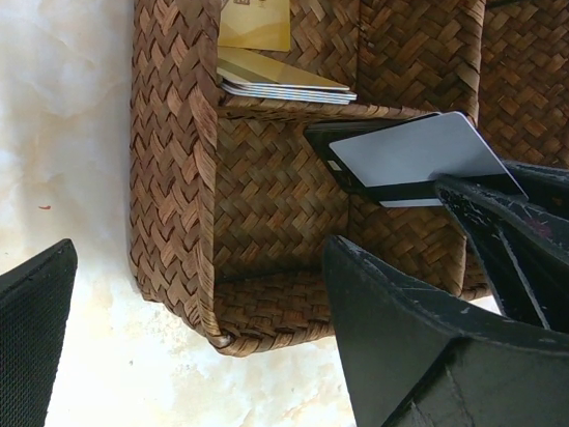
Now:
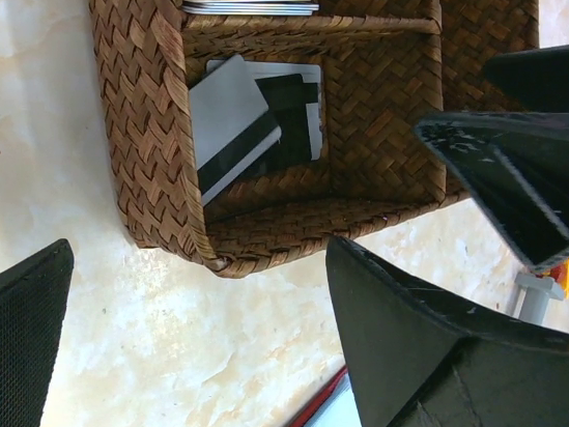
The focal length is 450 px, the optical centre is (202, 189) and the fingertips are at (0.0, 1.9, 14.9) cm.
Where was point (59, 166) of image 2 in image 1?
[104, 222]
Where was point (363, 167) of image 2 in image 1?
[380, 246]
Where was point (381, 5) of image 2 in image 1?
[419, 91]
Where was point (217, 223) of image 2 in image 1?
[226, 283]
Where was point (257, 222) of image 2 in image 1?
[266, 289]
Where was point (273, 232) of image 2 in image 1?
[280, 305]
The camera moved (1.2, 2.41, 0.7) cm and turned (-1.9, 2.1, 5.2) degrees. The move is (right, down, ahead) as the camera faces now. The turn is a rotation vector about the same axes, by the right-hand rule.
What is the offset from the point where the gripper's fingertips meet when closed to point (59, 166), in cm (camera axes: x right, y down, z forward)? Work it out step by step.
Match in image 1: (104, 222)
Lens distortion: small
With the camera's turn undone = (104, 222) rotated by (1.9, -2.1, -5.2) degrees = (90, 217)
Shift in y = 217 - 166 = 51 px
Pixels from centre = 217 - 189 = 28 px
Depth = (focal length * move down - pixels from centre * move ahead) / shift = (450 * 2.41 - 28 * 0.7) / 51 = (1084.5 - 19.6) / 51 = 1064.9 / 51 = 20.9 cm
Right of the camera = (x - centre x) * depth / focal length = (59 - 202) * 20.9 / 450 = -6.6 cm
Down from the camera = (y - centre y) * depth / focal length = (166 - 189) * 20.9 / 450 = -1.1 cm
Offset = (right, down, depth) - fingertips = (-6.6, -1.1, 20.9) - (0.0, 1.9, 14.9) = (-6.6, -3.0, 6.0) cm
If I closed now, would that point be between the fingertips? no
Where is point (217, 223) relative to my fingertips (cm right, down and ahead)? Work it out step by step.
Match in image 1: (226, 283)
Lens distortion: small
With the camera's turn undone = (226, 283) rotated by (1.9, -2.1, -5.2) degrees = (217, 266)
Shift in y = 266 - 223 = 43 px
Pixels from centre = 266 - 189 = 77 px
Depth = (focal length * move down - pixels from centre * move ahead) / shift = (450 * 2.41 - 77 * 0.7) / 43 = (1084.5 - 53.9) / 43 = 1030.6 / 43 = 24.0 cm
Right of the camera = (x - centre x) * depth / focal length = (217 - 202) * 24.0 / 450 = 0.8 cm
Down from the camera = (y - centre y) * depth / focal length = (223 - 189) * 24.0 / 450 = 1.8 cm
Offset = (right, down, depth) - fingertips = (0.8, 1.8, 24.0) - (0.0, 1.9, 14.9) = (0.8, -0.1, 9.1) cm
If I closed now, would that point be between the fingertips? no
